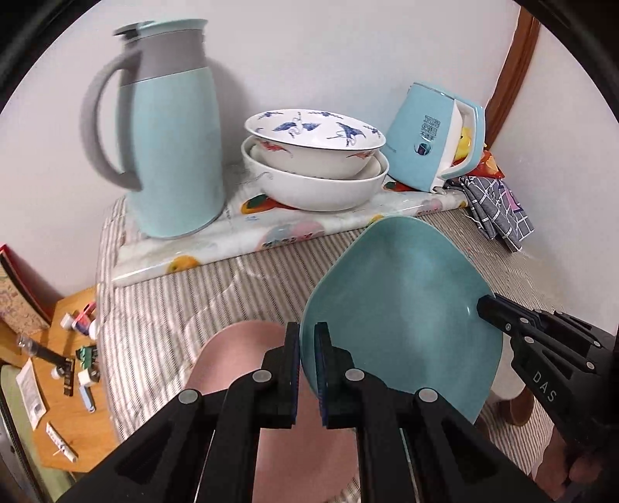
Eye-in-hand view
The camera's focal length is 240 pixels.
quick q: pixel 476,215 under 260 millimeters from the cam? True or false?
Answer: False.
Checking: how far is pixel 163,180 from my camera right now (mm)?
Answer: About 190 millimeters.
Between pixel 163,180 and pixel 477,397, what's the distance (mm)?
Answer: About 323 millimeters.
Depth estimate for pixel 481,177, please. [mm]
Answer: About 421 millimeters.
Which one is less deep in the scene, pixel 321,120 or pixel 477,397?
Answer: Pixel 477,397.
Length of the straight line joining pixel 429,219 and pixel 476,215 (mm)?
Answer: About 143 millimeters.
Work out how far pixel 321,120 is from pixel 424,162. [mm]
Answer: About 190 millimeters.
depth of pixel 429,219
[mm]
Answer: About 367 millimeters.
